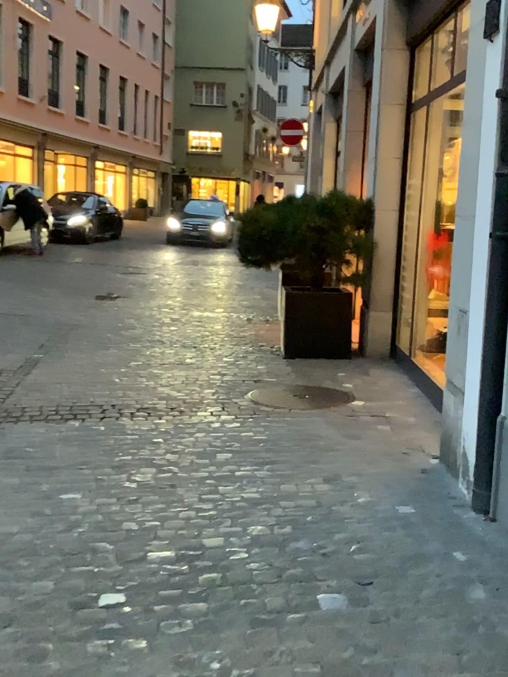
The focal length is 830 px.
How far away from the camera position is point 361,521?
3462 millimetres

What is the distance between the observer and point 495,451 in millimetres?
3442

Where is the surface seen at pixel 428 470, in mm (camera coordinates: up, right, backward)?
(-657, 868, -4150)

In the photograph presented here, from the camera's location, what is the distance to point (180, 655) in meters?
2.41

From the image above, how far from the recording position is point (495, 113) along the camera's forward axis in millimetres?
3561

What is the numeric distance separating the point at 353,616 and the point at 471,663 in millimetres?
412

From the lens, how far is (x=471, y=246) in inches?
153

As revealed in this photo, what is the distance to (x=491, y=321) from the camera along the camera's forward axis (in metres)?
3.62

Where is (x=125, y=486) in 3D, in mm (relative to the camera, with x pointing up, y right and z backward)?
(-674, -584, -3859)

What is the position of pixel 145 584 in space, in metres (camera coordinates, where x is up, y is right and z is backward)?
(-0.83, -0.36, -2.86)

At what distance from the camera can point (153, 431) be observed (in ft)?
15.7

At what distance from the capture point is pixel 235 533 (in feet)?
10.9

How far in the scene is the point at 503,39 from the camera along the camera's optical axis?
11.3 ft
